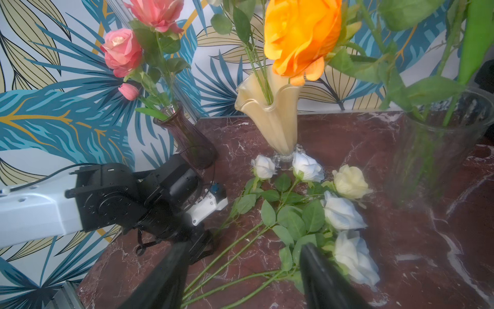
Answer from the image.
Input: For a straight-on approach to the green stem near (223,286), what lateral and vertical repositioning does the gripper need first?
Output: Left: 41 millimetres, then down: 311 millimetres.
Input: Which of these is nearer to the robot's fingertips: the rose near (302,28) or the cream vase near (273,118)?
Output: The rose.
Input: How much more forward travel do the fingers need to be level with the green stem near (223,286)?
Output: 145 millimetres.
